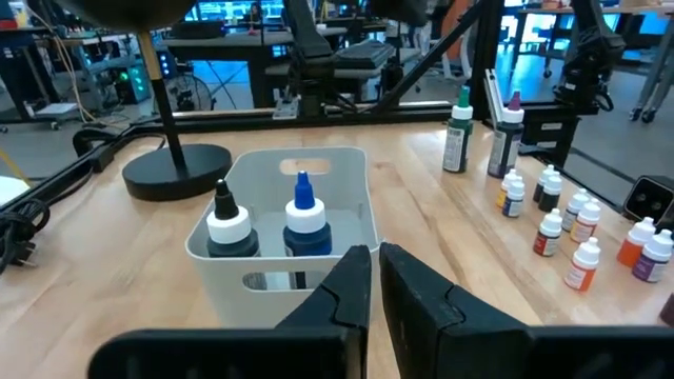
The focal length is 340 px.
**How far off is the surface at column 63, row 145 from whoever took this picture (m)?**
The surface at column 63, row 145 sits 3.11m from the camera.

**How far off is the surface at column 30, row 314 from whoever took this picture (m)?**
The surface at column 30, row 314 sits 0.29m from the camera.

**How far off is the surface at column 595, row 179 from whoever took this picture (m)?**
The surface at column 595, row 179 sits 2.31m from the camera.

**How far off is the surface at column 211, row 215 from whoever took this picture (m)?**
The surface at column 211, row 215 sits 0.23m from the camera.

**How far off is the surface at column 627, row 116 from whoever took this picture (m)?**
The surface at column 627, row 116 sits 3.50m from the camera.

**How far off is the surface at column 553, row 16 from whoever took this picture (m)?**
The surface at column 553, row 16 sits 4.35m from the camera.

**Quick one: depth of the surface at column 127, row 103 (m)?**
As far as I can tell, the surface at column 127, row 103 is 4.33m from the camera.

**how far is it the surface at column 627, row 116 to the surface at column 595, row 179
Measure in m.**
The estimated distance from the surface at column 595, row 179 to the surface at column 627, row 116 is 1.85m.

